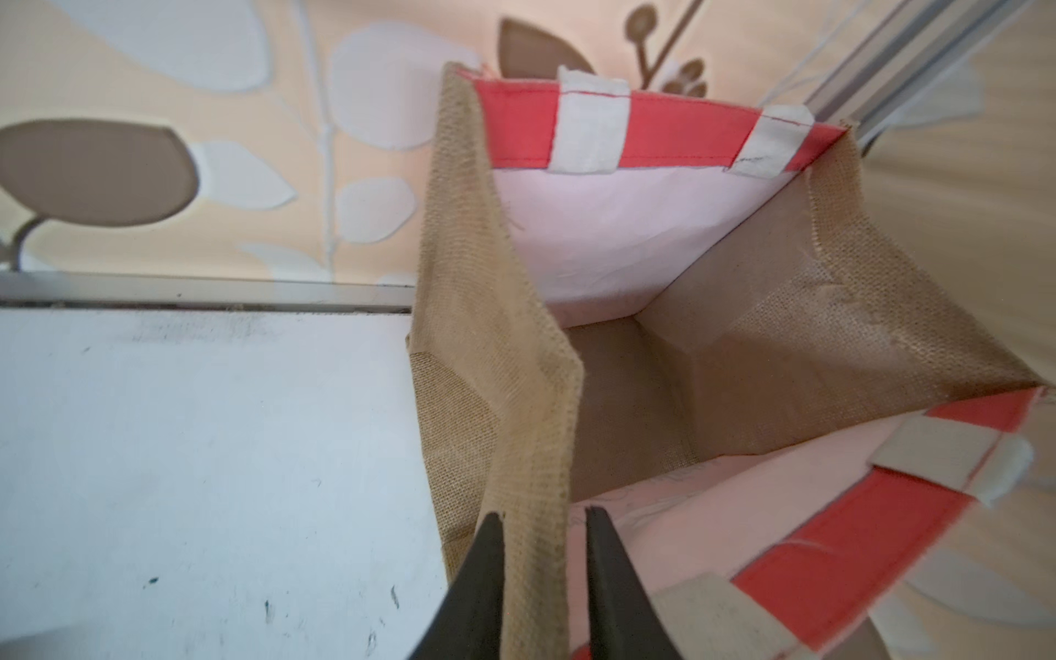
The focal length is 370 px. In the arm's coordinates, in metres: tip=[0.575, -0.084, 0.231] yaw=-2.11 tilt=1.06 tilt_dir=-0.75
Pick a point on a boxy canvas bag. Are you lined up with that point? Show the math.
Boxy canvas bag: pixel (771, 320)
Going straight down, the gripper lands at: (539, 534)
Error right in the picture ≈ 0.196 m
Error up in the picture ≈ 0.135 m
Picture right, in the arm's axes = (cos(yaw), sin(yaw)) = (cos(-2.11), sin(-2.11)) = (-0.513, -0.858)
Picture up, in the arm's axes = (-sin(yaw), cos(yaw)) = (0.858, -0.513)
Move = error right × picture right + error up × picture up = 0.196 × (-0.513, -0.858) + 0.135 × (0.858, -0.513) = (0.015, -0.237) m
Target = tip + move = (0.575, -0.084) + (0.015, -0.237) = (0.590, -0.321) m
Distance to move = √(0.015² + (-0.237)²) = 0.237 m
Lined up (within 0.02 m)? 0.237 ≥ 0.02, so no
